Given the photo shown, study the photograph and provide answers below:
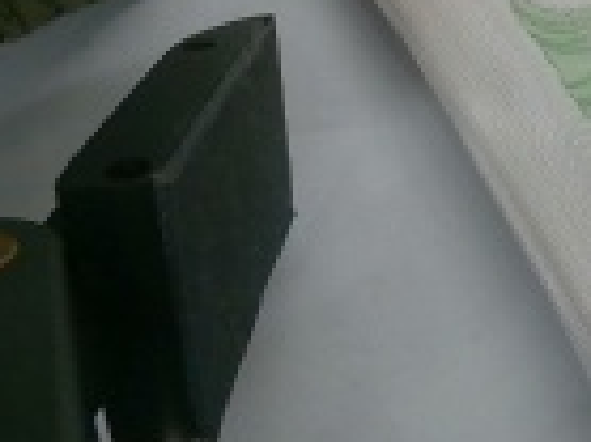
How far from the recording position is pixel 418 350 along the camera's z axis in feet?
0.370

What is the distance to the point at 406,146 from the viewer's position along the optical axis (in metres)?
0.120

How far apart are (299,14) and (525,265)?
4.5 cm

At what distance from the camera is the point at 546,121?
11.8 cm

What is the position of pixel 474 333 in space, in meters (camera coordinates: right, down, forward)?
(0.022, 0.014, 0.113)

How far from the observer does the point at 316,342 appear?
114mm

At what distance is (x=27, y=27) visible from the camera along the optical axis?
12.5 centimetres

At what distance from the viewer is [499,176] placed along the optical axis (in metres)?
0.117

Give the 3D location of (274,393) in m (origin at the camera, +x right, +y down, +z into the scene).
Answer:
(-0.002, 0.020, 0.113)

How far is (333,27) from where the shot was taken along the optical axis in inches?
4.91

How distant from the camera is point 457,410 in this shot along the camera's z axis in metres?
0.111

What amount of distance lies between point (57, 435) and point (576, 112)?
8.2cm

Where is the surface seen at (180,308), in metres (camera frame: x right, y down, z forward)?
(-0.009, 0.007, 0.078)

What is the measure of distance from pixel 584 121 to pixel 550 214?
0.014 metres

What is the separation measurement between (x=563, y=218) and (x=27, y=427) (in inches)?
2.91

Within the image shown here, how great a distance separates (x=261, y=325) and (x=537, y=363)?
0.110 ft

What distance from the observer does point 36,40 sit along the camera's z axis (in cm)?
12.7
